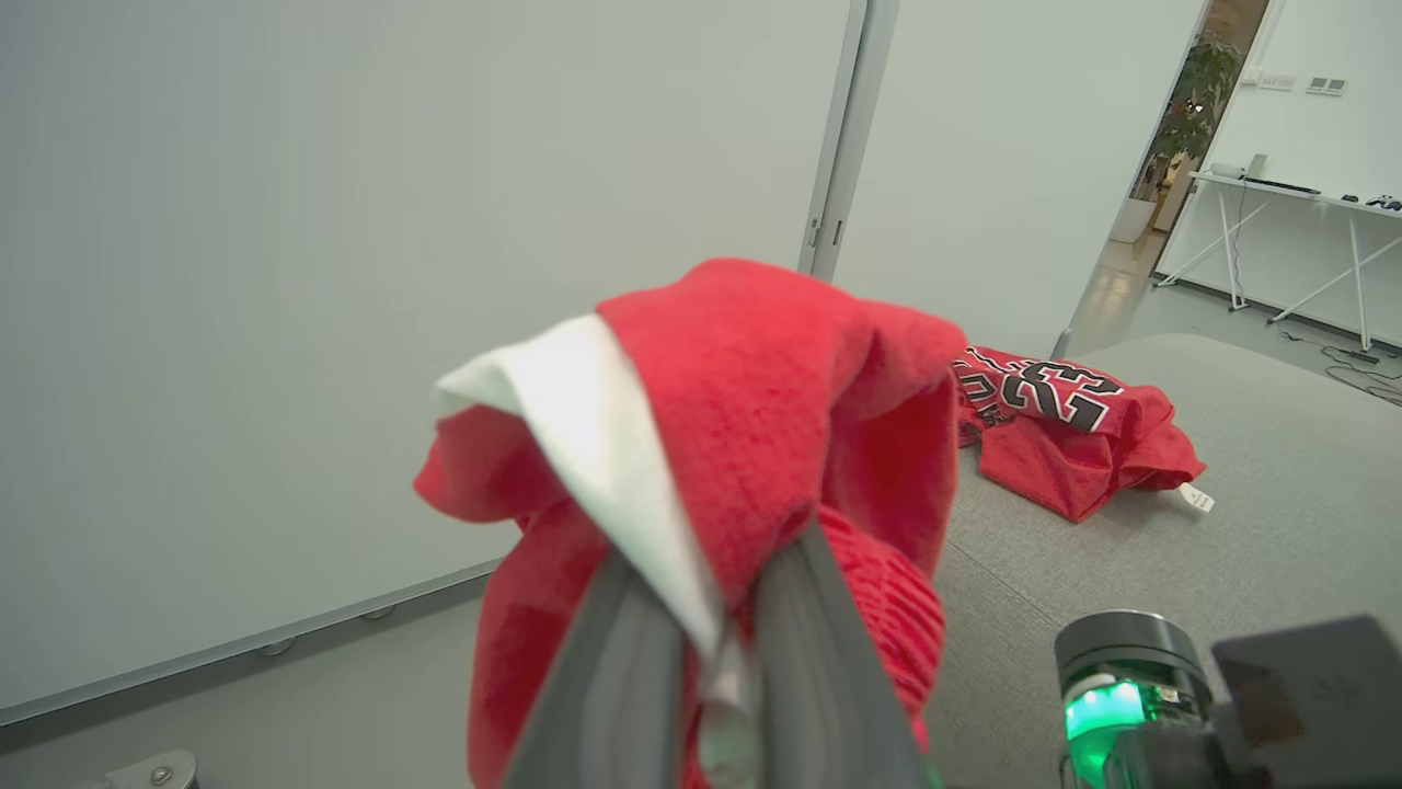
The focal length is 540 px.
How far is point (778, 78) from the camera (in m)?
0.60
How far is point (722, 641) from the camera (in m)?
0.07
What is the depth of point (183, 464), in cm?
43.2
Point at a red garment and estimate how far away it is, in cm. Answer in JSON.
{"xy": [1078, 434], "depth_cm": 43.1}
